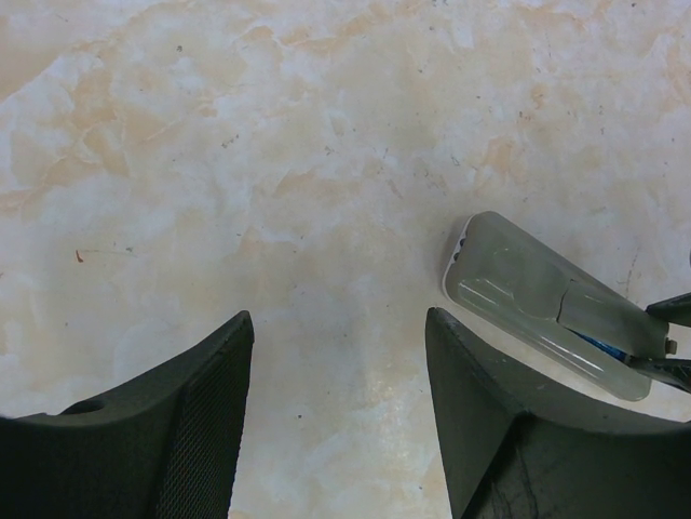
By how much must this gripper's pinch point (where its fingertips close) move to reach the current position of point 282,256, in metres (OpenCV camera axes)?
(-0.027, -0.021, 0.056)

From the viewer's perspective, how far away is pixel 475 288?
216mm

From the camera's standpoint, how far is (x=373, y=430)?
212 mm

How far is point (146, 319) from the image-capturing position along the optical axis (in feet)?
0.604

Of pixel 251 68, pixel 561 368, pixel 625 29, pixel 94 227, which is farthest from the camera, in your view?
pixel 625 29

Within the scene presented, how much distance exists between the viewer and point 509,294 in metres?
0.219

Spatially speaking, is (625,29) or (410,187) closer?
(410,187)

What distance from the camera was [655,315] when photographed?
0.759 feet

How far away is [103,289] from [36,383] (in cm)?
4.1

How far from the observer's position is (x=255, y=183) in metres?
0.205

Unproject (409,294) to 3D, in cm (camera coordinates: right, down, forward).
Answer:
(3.1, 1.7, 22.5)

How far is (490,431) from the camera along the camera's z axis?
8.6cm

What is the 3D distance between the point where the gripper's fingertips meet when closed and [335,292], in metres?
0.063

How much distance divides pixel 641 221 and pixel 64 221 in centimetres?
30.8

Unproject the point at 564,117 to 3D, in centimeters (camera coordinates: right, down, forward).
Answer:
(12.7, -8.3, 27.0)

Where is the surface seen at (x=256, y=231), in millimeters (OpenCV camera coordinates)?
(-39, -12, 202)

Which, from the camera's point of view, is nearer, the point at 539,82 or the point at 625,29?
the point at 539,82

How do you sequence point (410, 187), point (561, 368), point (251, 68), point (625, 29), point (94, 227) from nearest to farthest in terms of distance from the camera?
point (94, 227), point (251, 68), point (410, 187), point (561, 368), point (625, 29)

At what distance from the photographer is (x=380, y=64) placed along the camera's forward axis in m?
0.232

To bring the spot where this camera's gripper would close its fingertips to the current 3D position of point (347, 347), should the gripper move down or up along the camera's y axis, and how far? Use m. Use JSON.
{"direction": "down", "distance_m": 0.020}

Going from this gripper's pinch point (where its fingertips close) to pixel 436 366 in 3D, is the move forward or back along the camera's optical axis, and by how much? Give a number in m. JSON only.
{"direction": "back", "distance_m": 0.020}

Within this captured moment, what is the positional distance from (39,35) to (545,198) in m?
0.251

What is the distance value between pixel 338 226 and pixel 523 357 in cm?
12.1

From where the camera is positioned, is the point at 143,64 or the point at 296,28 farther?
the point at 296,28

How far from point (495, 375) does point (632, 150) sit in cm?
26.1

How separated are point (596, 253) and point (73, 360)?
0.268 metres

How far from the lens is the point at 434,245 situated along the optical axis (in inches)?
9.15
